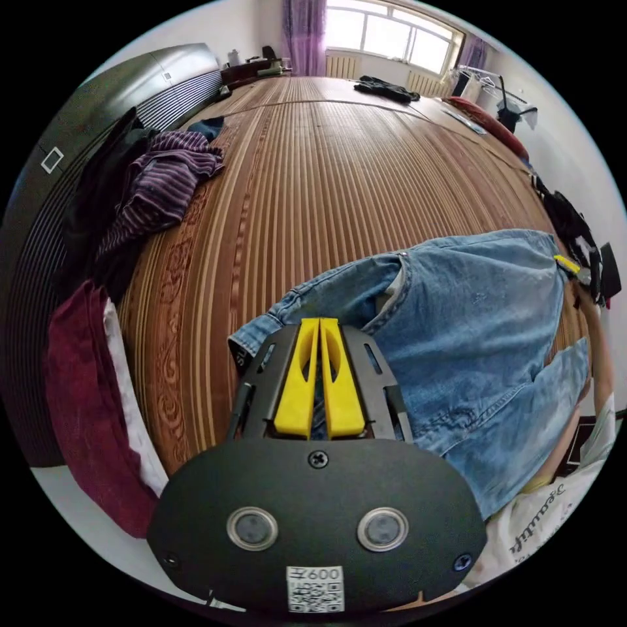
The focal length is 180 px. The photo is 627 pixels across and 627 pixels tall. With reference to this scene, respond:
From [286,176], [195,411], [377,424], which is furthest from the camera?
[286,176]

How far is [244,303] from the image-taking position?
195mm

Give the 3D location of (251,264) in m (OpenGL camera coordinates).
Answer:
(-0.077, 0.067, -0.206)

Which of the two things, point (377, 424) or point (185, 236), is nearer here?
point (377, 424)

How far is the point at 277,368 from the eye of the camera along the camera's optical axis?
86 millimetres

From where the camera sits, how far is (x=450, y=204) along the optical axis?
0.838 feet

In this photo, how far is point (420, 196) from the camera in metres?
0.25

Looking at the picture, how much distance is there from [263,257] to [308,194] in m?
0.12

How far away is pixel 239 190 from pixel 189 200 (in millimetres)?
91

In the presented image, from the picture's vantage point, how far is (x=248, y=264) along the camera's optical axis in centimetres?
20.5

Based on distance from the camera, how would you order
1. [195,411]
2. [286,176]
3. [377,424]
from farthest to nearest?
1. [286,176]
2. [195,411]
3. [377,424]

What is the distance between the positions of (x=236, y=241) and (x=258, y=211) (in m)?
0.06

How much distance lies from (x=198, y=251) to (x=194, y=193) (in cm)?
14.2

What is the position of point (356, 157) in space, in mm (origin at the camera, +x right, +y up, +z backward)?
(76, 311, -266)

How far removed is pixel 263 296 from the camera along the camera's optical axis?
198mm

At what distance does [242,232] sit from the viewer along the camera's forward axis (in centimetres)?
21.6

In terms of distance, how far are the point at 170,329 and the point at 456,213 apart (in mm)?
491

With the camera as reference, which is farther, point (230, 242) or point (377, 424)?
point (230, 242)

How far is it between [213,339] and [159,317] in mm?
95

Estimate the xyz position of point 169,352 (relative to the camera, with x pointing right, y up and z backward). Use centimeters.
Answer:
(-17.8, -3.9, -18.0)

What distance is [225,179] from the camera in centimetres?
24.1

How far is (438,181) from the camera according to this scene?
27.1 cm
